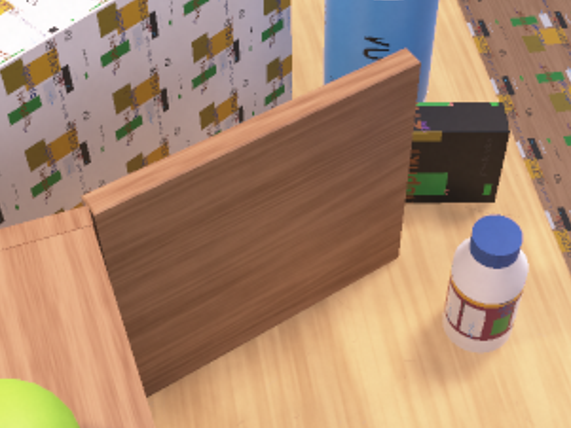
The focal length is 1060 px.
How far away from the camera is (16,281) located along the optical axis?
488mm

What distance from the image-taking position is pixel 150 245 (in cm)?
55.3

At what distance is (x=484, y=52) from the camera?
1.99 m

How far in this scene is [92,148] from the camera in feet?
2.15

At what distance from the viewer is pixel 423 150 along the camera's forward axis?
0.70m

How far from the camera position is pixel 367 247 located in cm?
68.2

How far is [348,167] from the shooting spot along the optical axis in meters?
0.60

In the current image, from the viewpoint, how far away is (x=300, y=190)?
0.59 metres

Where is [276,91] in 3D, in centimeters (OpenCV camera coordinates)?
(-0.6, -8.9, 77.3)

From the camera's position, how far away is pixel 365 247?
2.233 ft
